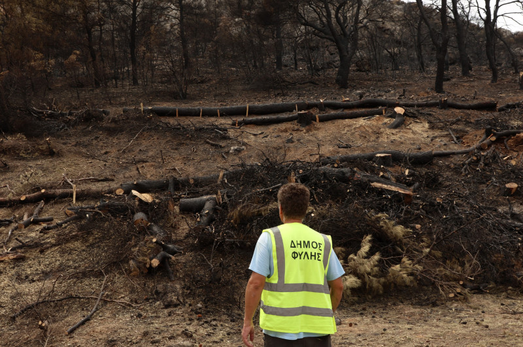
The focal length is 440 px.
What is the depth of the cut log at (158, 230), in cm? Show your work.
Opposite edges: (148, 224), (165, 236)
True size ≈ 30.6 cm
Size in the image = √((165 - 148)² + (236 - 224)²) = 21 px
Depth = focal length · true size / size in the image = 440 · 30.6 / 21 = 641.1 cm
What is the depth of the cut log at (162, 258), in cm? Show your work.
Opposite edges: (151, 267), (172, 255)
True size ≈ 29.7 cm
Size in the image = √((172 - 151)² + (267 - 255)²) = 24 px
Depth = focal length · true size / size in the image = 440 · 29.7 / 24 = 544.5 cm
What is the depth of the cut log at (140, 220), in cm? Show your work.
Opposite edges: (132, 219), (148, 219)
True size ≈ 22.2 cm
Size in the image = 148 - 132 = 16 px
Depth = focal length · true size / size in the image = 440 · 22.2 / 16 = 610.5 cm
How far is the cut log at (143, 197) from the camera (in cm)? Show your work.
Opposite edges: (132, 194), (153, 199)
True size ≈ 36.5 cm
Size in the image = √((153 - 132)² + (199 - 194)²) = 22 px
Depth = focal length · true size / size in the image = 440 · 36.5 / 22 = 730.0 cm
